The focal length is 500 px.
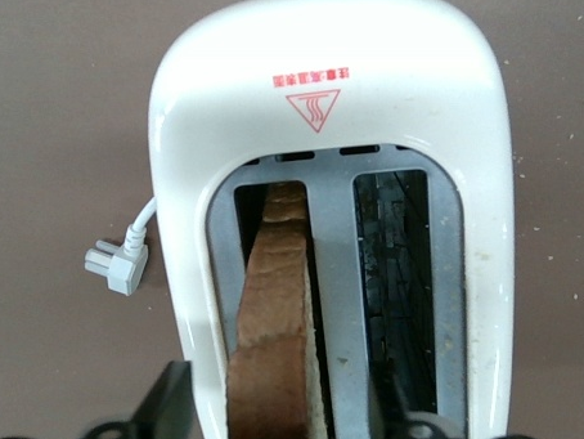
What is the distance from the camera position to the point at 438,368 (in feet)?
0.62

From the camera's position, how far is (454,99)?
0.508 ft

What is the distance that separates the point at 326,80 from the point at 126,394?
13.11 inches

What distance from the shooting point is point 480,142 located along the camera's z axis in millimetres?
160

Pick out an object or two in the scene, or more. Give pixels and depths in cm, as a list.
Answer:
- white toaster [326,113]: 15.6 cm
- bread slice [275,332]: 13.3 cm

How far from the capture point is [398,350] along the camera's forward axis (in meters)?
0.20

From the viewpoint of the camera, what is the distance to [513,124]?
1.017 feet

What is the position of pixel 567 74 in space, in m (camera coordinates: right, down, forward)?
(0.171, -0.090, 0.298)

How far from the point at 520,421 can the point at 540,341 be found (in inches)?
2.77

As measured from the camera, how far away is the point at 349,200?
0.560 ft

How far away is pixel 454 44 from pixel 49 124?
10.88 inches

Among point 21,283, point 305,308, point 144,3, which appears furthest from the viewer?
point 21,283

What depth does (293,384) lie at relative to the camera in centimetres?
12.2

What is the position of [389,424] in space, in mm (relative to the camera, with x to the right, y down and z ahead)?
(24, 49, 122)

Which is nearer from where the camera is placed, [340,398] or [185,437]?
[185,437]

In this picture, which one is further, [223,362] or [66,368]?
[66,368]

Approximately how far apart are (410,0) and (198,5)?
0.18 m

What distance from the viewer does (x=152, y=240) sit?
1.147 ft
